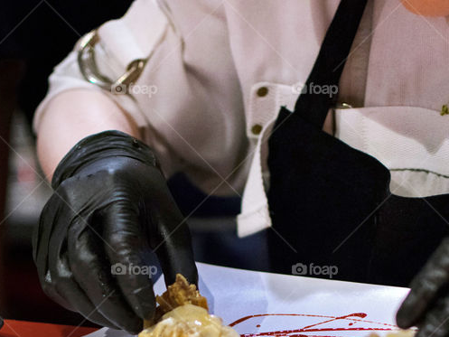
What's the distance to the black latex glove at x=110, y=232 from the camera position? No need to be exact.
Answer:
Depth: 78 centimeters.
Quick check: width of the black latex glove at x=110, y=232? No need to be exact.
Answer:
Best guess: 11 centimeters.
